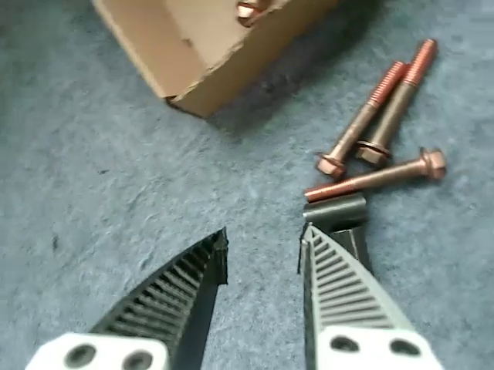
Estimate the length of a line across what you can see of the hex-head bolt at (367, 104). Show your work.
Real size ≈ 7.2 cm
Edges: (326, 174), (394, 62)
Apparent size = √((394 − 326)² + (174 − 62)²) = 131 px
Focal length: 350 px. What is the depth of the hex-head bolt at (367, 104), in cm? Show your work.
Distance from the camera = focal length × real size ÷ apparent size = 350 × 7.2 ÷ 131 = 19.2 cm
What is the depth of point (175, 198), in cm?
23.9
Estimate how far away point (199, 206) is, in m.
0.23
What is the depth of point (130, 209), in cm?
25.0
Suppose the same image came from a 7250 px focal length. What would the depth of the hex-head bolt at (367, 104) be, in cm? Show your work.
Distance from the camera = focal length × real size ÷ apparent size = 7250 × 7.2 ÷ 131 = 398.5 cm
